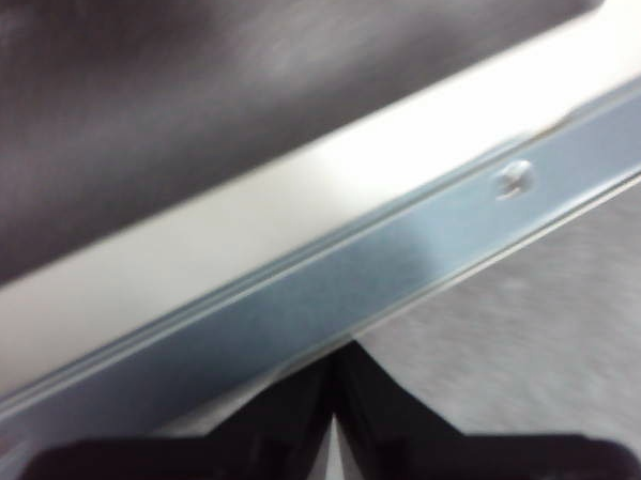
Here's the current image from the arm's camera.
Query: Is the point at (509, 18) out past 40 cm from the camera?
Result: No.
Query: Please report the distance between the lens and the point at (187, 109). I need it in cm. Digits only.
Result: 15.2
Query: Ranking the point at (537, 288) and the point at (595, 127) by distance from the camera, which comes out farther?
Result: point at (537, 288)
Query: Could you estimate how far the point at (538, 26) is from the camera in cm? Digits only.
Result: 17.5
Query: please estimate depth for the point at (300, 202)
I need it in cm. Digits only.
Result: 11.3
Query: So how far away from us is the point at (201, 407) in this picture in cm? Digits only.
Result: 10.3
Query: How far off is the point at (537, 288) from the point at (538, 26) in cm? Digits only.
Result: 9.5
